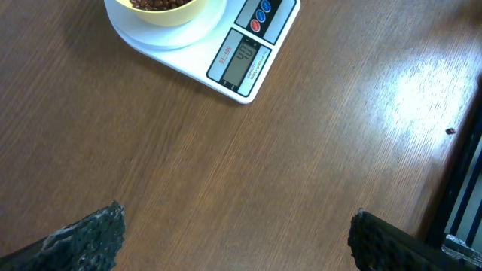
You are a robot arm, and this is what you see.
Along the gripper's pointing direction, how far is the fingertip plane from the bowl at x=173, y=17? Report lengths in centimeters. Digits only.
19.8
Along the gripper's pointing direction, how far is the fingertip plane from the scale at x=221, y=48? Report lengths in centimeters. Digits only.
23.3
What is the vertical displacement of the scale from the gripper axis in the tool frame? Report lengths in centimeters. Digits only. Use signs: + is down.
-3.8
Does the bowl appear on the left or right relative to the tool tip?
left
